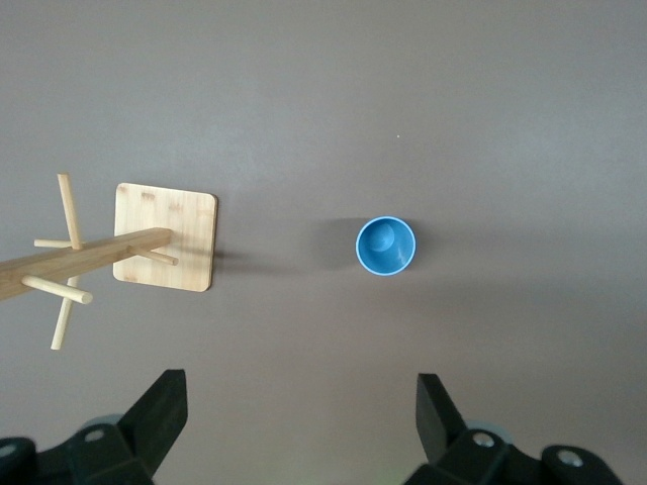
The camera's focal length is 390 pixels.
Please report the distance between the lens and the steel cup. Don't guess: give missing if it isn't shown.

missing

Locate the cup and estimate the distance from the camera (inches). Don't guess: give missing if it isn't shown.

(386, 246), 24.5 inches

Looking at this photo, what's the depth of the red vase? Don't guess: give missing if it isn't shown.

missing

Estimate the camera's range to point (345, 374).

Maybe 26.0 inches.

